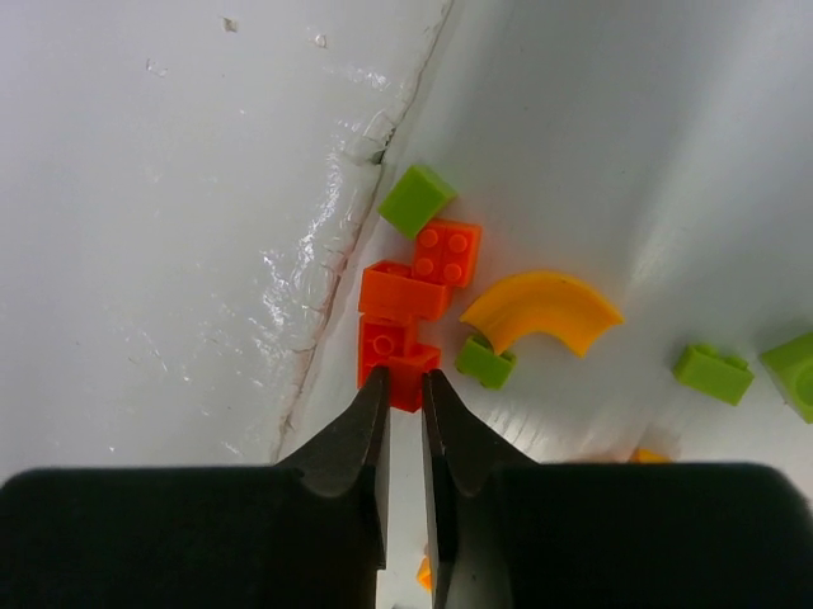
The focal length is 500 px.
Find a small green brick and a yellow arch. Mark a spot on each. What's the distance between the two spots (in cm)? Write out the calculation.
Small green brick: at (419, 196), depth ≈ 13.3 cm
Yellow arch: at (557, 305), depth ≈ 13.7 cm
Offset across the image ≈ 4.8 cm
Depth offset = 13.7 − 13.3 = 0.4 cm
Distance = √(offset across the image² + depth offset²) = √(4.8² + 0.4²) = 4.8 cm
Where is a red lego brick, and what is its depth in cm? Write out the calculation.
Pixel: (396, 297)
Edges: (363, 284), (448, 304)
Apparent span = √((448 − 363)² + (304 − 284)²) = 87 px
Actual span ≈ 2.5 cm
Distance = focal length × actual span / apparent span = 500 × 2.5 / 87 = 14.4 cm
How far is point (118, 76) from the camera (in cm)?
15.3
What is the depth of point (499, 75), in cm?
13.0
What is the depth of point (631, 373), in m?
0.140
